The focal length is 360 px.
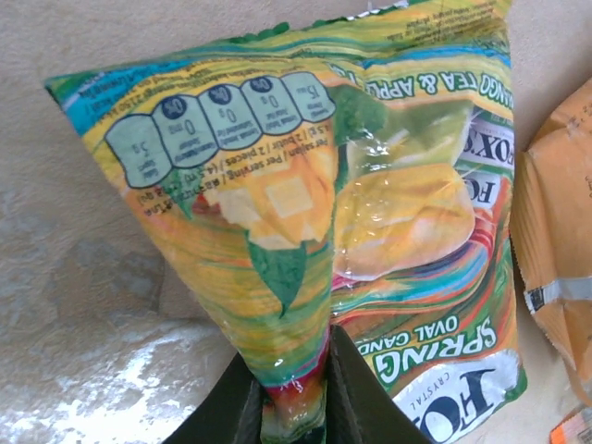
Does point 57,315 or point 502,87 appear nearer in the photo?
point 57,315

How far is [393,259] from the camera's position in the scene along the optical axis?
9.3 cm

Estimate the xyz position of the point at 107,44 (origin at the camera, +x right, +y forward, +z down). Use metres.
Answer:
(-0.041, 0.079, -0.039)

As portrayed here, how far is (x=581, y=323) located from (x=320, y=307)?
173mm

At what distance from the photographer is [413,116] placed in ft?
0.29

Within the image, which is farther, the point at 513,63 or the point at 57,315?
the point at 513,63

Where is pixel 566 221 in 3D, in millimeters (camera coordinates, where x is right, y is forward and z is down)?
(110, 143, 1)

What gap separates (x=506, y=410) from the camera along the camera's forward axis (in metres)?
0.20

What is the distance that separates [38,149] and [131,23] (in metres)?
0.04

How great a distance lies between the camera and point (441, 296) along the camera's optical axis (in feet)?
0.34

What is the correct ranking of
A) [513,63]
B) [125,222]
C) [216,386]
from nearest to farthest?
1. [216,386]
2. [125,222]
3. [513,63]

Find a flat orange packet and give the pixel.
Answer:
[555, 231]

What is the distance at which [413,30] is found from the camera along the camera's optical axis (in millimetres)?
98

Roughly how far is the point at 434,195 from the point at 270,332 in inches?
2.17

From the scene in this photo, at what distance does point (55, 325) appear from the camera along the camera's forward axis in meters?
0.08

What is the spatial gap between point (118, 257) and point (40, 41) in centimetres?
4.9

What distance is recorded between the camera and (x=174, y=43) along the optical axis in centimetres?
8.5

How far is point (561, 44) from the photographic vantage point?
161 millimetres
